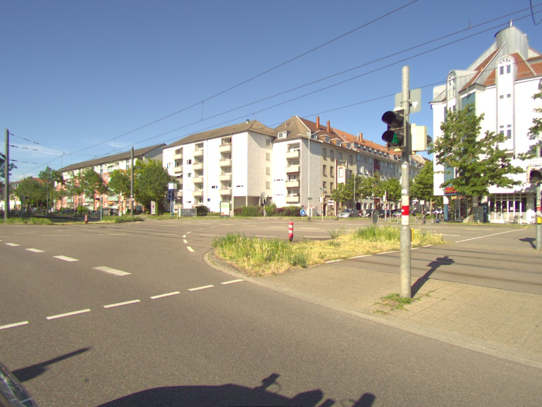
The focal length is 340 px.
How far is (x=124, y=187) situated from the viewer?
211ft

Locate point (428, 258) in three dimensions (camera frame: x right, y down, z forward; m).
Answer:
(4.36, 1.47, 9.40)

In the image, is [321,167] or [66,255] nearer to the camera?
[66,255]

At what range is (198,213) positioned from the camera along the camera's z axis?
64963 mm

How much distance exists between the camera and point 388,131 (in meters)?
4.97

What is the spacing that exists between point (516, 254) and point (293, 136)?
54.0 m

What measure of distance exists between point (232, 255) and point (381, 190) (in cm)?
6754

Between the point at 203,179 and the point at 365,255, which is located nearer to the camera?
the point at 365,255

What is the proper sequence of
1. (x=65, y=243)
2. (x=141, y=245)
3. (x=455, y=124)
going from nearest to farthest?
(x=141, y=245) < (x=65, y=243) < (x=455, y=124)

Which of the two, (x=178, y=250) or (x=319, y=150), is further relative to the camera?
(x=319, y=150)

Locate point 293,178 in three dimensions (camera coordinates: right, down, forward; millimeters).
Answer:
(4300, -4514, 63565)

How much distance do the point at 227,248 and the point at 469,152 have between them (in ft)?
85.8

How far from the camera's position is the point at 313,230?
22347 mm

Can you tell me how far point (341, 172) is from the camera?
233 feet

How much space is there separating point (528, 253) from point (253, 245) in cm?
837

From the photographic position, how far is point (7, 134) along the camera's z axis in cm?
3002

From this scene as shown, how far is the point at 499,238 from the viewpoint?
16.0 m

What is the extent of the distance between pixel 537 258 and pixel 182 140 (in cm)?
7648

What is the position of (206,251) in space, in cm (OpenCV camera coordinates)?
(-215, 153, 1121)

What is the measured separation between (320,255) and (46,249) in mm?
10023

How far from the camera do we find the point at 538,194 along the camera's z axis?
36187 millimetres

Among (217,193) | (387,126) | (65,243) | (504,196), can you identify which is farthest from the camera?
(217,193)

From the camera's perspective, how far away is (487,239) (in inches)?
601
